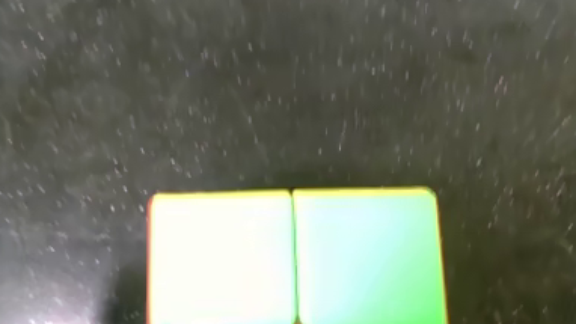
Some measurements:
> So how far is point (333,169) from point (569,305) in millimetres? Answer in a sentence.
distance from point (333,169) to point (569,305) is roughly 69 millimeters
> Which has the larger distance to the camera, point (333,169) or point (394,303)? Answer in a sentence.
Comparing how far point (333,169) and point (394,303) are from the camera, the farther is point (333,169).
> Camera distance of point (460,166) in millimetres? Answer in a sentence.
The z-distance from the camera to point (460,166) is 139 millimeters.
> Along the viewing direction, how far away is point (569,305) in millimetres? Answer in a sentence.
The z-distance from the camera to point (569,305) is 132 millimeters.
